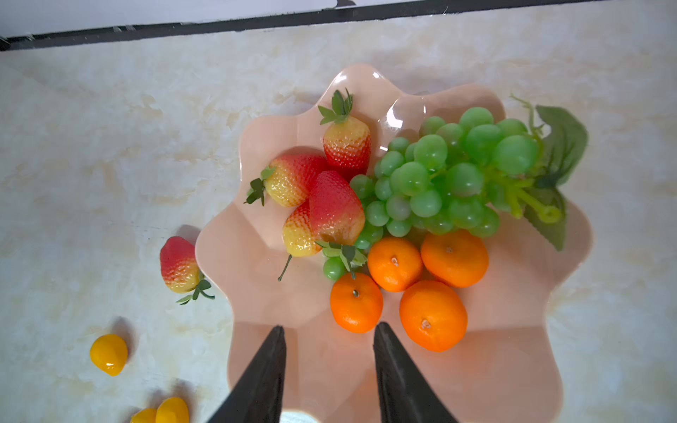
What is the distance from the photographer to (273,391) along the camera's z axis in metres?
0.081

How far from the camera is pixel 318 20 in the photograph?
1.029ft

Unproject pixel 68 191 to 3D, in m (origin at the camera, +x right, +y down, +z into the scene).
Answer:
(-0.347, -0.016, 0.314)

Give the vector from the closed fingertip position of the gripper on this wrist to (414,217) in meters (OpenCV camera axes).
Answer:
(0.060, -0.042, 0.075)

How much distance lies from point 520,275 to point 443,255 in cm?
4.8

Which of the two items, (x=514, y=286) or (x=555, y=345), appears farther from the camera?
(x=555, y=345)

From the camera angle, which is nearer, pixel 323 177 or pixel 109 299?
pixel 323 177

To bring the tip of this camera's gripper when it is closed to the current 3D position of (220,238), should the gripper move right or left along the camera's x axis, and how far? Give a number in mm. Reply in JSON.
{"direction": "left", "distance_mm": 89}

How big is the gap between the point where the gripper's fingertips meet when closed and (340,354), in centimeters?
10.8

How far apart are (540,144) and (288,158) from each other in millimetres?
162

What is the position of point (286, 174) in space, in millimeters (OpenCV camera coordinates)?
(-36, -23, 193)

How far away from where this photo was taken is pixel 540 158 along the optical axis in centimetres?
11.6

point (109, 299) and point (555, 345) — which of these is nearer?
point (555, 345)

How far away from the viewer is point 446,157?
0.458ft

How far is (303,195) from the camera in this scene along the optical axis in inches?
7.89

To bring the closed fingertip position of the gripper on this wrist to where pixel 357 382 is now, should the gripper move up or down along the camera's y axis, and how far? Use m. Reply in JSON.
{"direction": "down", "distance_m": 0.071}

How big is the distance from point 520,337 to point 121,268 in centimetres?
38.2

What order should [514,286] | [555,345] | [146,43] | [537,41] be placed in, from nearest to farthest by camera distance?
1. [514,286]
2. [555,345]
3. [537,41]
4. [146,43]

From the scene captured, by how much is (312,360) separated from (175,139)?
0.939 feet

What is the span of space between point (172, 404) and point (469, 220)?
29.1 cm

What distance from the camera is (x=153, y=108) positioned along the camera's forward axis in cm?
31.7

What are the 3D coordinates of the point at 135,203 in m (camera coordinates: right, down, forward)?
(-0.238, -0.001, 0.290)

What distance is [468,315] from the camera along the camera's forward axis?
0.558 feet

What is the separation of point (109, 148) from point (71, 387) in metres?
0.262

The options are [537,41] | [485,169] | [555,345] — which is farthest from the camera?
[537,41]

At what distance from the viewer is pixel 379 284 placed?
0.192m

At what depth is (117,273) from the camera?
0.274 m
